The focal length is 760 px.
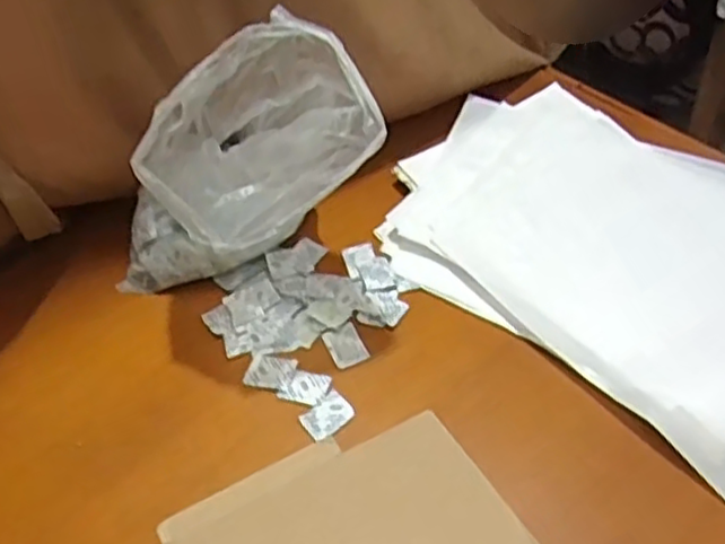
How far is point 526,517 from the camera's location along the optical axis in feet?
1.85

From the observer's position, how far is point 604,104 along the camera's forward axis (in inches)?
32.82

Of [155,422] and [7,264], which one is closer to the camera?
[155,422]

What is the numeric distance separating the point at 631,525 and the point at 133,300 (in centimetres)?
45.1

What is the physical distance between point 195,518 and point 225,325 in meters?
0.20

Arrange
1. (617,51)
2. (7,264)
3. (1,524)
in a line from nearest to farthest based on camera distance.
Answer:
(1,524)
(7,264)
(617,51)

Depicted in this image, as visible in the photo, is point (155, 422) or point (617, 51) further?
point (617, 51)

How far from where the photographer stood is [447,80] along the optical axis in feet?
2.44

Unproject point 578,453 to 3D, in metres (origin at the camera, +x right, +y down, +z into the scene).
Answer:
(0.163, 0.136, 0.574)

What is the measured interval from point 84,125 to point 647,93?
1.51 metres

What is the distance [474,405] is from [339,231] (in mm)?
224

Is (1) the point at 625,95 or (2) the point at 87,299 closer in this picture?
(2) the point at 87,299

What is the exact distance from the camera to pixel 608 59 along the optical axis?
1784 mm

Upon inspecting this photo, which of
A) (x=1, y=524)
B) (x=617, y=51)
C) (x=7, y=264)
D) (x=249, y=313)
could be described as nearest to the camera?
(x=1, y=524)

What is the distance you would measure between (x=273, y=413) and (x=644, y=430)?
28.4cm

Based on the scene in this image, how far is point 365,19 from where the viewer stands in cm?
64.2

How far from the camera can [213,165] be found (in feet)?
2.01

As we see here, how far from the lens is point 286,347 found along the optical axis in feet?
2.13

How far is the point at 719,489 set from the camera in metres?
0.55

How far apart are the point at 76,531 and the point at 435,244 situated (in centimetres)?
37.5

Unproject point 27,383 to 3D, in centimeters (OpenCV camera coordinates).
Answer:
(-28.4, 9.4, 64.7)

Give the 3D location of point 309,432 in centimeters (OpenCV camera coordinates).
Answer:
(-4.1, 12.6, 59.9)

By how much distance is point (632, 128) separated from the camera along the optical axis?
806 millimetres
